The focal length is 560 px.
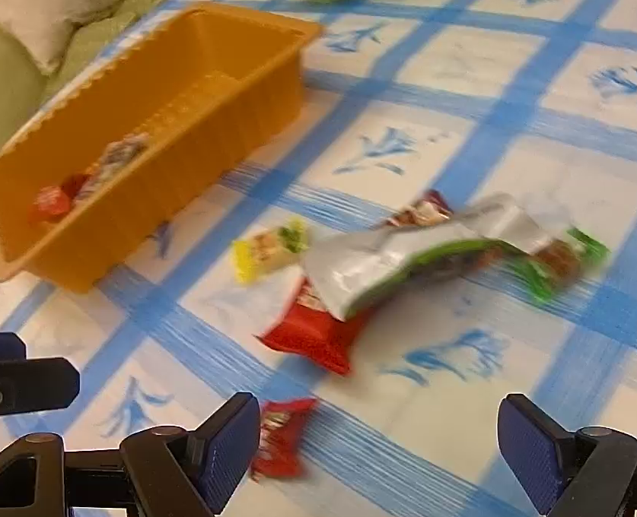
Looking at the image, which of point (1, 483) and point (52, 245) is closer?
point (1, 483)

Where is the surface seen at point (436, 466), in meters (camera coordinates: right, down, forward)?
(0.046, 0.083, 0.212)

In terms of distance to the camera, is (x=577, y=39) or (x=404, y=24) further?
(x=404, y=24)

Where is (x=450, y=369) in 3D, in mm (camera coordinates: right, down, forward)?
(57, 48, 239)

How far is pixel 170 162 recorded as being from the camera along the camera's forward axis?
356mm

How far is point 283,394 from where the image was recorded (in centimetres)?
26.3

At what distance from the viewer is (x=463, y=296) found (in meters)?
0.261

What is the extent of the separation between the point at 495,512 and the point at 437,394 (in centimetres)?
5.9

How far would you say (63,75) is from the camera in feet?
3.781

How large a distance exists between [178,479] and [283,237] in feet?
0.803

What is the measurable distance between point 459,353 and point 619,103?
193 millimetres

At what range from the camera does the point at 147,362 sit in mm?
311

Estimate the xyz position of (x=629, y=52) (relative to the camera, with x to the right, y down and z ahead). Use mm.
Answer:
(210, -144, 331)

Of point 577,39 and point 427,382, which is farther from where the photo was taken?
point 577,39

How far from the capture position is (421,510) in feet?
0.665

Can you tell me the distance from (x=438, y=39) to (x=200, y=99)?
0.217 m

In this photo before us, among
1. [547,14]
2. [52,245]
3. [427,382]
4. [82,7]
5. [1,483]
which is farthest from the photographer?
[82,7]

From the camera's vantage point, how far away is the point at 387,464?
22.1 cm

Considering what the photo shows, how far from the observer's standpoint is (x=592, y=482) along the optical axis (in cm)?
7.2

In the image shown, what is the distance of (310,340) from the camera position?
24.9cm

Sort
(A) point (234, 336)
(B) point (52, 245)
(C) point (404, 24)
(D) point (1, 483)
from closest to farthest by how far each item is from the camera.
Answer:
(D) point (1, 483) → (A) point (234, 336) → (B) point (52, 245) → (C) point (404, 24)

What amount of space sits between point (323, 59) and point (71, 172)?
0.247 meters

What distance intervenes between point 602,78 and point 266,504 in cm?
31.8
